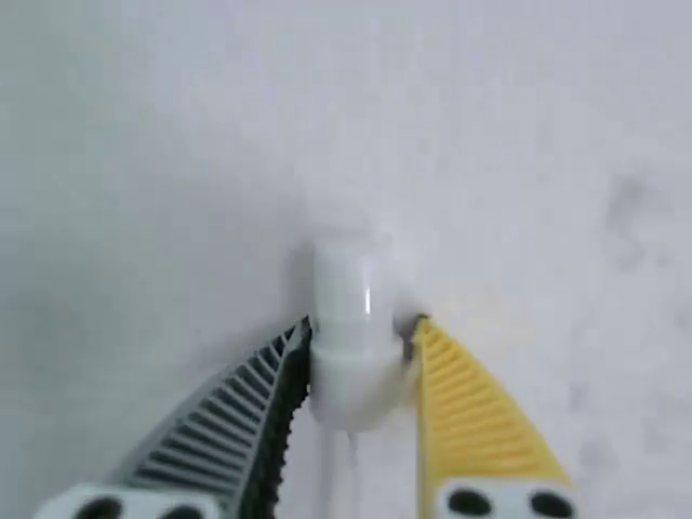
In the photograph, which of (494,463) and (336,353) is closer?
(494,463)

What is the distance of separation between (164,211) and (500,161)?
0.287 feet

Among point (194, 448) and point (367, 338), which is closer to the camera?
point (194, 448)

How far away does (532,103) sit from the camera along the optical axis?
0.394 feet

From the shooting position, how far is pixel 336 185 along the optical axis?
12.6 centimetres

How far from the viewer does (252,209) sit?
12.7 centimetres

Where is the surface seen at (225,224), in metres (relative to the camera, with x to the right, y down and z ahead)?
(-0.032, -0.010, 0.128)

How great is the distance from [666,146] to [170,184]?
0.125 meters

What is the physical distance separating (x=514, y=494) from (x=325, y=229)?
0.076 meters

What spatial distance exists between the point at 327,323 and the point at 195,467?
4.4 cm

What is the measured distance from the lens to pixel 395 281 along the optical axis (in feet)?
0.437

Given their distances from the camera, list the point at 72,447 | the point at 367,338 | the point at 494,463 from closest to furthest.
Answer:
the point at 494,463 → the point at 367,338 → the point at 72,447

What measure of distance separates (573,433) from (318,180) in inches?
4.07

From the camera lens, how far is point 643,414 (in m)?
0.140

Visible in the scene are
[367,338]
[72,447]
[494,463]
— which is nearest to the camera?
[494,463]

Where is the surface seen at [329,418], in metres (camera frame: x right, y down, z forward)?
(-0.004, 0.038, 0.119)

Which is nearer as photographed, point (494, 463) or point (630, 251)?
point (494, 463)

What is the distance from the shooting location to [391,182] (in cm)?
12.6

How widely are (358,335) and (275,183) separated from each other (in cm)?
4.4

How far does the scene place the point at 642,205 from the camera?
12.5 cm

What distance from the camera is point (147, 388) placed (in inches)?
5.61

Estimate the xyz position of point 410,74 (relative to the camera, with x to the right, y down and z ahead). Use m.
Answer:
(0.015, -0.046, 0.119)

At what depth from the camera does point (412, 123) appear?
122mm
